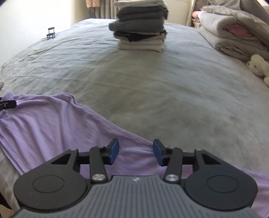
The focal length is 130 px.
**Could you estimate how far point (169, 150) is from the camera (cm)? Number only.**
9

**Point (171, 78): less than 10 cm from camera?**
Nope

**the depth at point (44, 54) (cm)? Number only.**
45

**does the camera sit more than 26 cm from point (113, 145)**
Nope

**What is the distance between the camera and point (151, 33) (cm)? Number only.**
37

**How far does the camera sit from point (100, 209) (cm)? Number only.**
4

